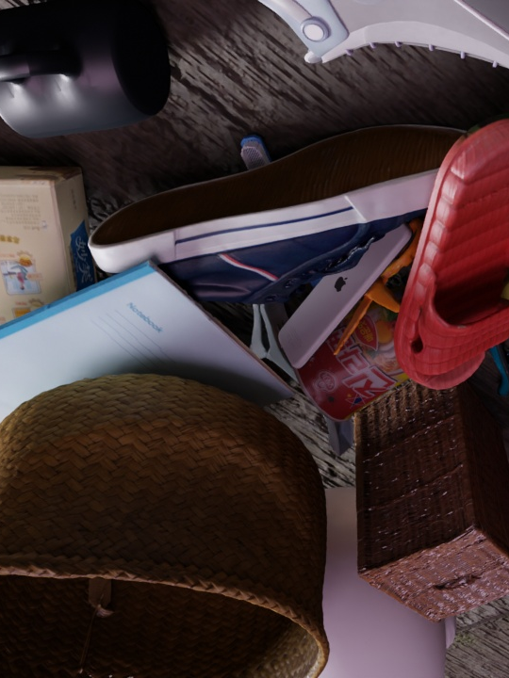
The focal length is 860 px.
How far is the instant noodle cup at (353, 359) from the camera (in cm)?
72.7
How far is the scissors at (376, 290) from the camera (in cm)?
67.8
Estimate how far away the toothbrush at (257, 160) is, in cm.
69.5
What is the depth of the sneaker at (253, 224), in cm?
63.8
